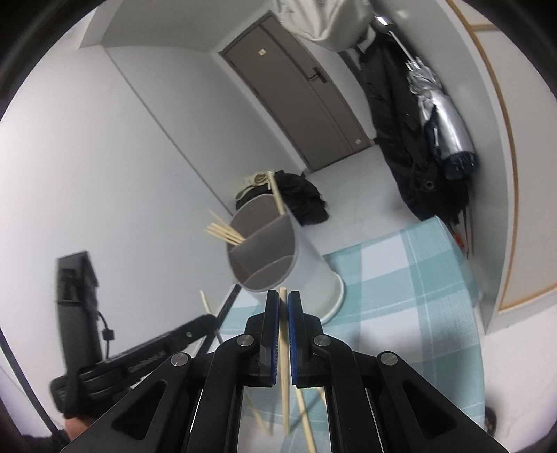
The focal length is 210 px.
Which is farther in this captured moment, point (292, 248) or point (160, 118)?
point (160, 118)

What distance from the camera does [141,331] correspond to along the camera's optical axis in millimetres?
800

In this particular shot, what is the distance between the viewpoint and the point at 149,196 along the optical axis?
1017mm

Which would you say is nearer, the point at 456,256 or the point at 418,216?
the point at 456,256

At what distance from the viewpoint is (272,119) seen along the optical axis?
225.1 centimetres

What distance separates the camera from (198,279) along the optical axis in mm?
1146

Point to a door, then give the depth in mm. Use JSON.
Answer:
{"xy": [299, 91], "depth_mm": 1949}

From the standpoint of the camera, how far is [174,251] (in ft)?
3.52

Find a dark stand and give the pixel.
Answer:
(75,300)

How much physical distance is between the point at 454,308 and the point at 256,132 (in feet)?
7.47

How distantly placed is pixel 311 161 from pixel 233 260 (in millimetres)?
2478

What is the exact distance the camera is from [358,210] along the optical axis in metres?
1.29

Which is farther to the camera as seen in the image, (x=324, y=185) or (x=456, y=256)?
(x=324, y=185)

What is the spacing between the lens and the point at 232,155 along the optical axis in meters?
1.66

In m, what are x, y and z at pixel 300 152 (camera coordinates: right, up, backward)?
(0.204, 1.090, -2.482)

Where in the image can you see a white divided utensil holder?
[279, 258]

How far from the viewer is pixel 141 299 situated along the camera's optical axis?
85.6cm

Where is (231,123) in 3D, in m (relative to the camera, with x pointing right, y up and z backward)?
(-0.499, 1.113, -1.761)

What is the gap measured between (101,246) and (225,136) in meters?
1.35

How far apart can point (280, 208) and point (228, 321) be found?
0.924ft
